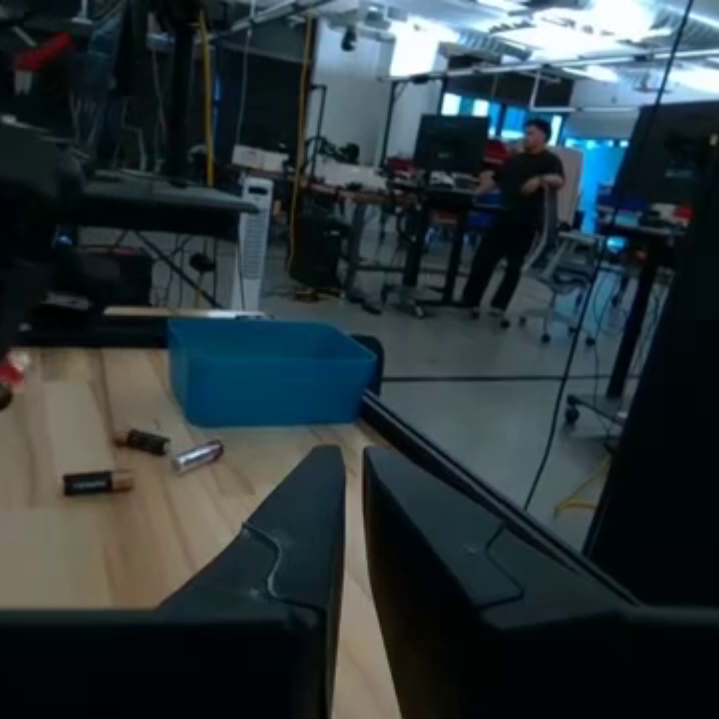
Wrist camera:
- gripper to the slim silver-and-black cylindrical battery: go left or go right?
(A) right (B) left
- (B)
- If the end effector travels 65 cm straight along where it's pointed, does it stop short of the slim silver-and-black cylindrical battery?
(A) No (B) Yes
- (A)
